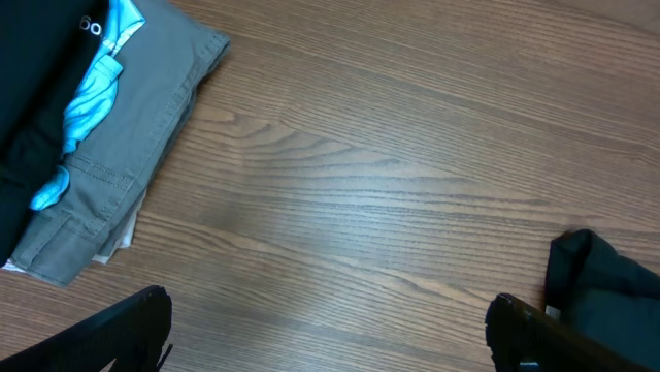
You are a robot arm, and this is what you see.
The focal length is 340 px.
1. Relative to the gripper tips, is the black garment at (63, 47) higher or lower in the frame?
higher
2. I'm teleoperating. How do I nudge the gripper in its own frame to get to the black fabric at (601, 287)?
0.289 m to the right, then 0.179 m down, then 0.200 m forward
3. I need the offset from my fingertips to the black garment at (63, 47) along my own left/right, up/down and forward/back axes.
0.198 m to the left, then 0.057 m up, then 0.195 m forward
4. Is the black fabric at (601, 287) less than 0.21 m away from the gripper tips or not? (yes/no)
no
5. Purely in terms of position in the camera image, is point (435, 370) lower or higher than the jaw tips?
lower
